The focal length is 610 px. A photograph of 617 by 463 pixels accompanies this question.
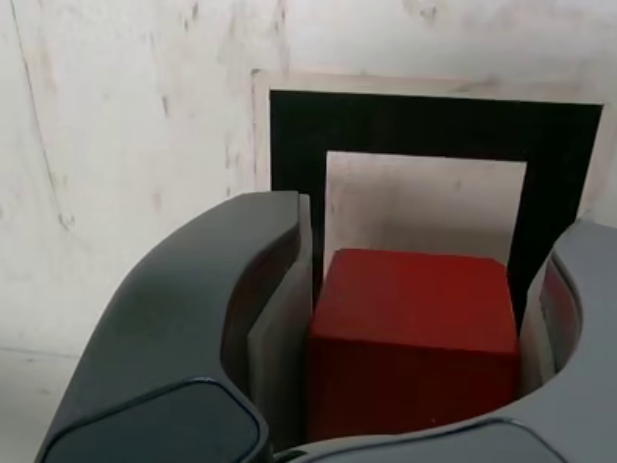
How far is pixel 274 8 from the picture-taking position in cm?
18.0

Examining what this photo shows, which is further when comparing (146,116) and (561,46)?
(146,116)

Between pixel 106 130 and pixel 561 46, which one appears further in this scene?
pixel 106 130

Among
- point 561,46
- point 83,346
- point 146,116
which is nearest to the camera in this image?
point 561,46

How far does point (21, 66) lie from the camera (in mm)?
197

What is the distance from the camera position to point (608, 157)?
185mm

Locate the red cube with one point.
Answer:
[414, 338]

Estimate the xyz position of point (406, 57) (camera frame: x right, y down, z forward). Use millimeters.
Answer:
(28, -50, 181)

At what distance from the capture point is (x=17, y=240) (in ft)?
0.737

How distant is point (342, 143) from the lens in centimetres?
19.4

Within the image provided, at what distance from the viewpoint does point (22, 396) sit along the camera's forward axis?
25.8 cm

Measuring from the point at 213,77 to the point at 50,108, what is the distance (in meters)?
0.057

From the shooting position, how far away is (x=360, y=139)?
0.632ft

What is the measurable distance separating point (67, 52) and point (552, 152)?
15.2 cm

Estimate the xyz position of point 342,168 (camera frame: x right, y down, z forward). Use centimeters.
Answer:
(1.1, -2.0, 19.7)

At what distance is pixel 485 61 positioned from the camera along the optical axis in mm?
178

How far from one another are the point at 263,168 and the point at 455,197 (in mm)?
62
